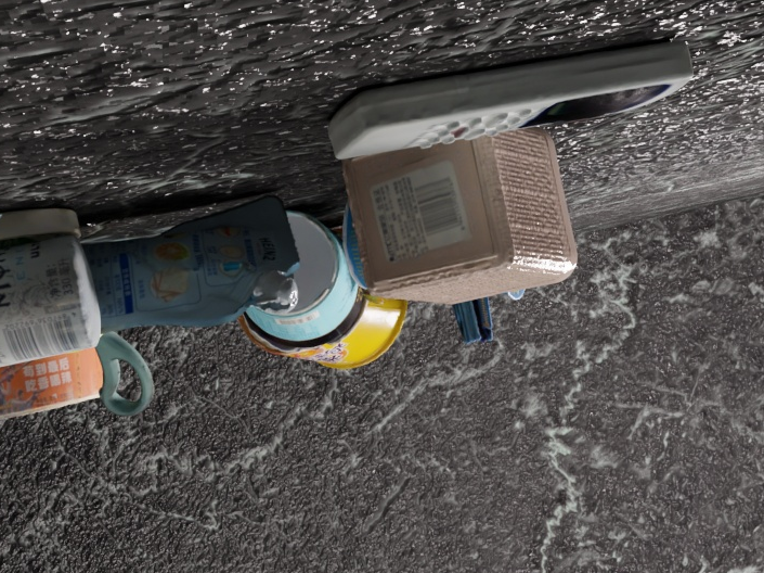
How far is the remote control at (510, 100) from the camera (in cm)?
41.9
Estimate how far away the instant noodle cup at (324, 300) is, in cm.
91.1
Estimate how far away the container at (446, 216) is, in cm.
52.3
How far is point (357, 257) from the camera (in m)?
0.633
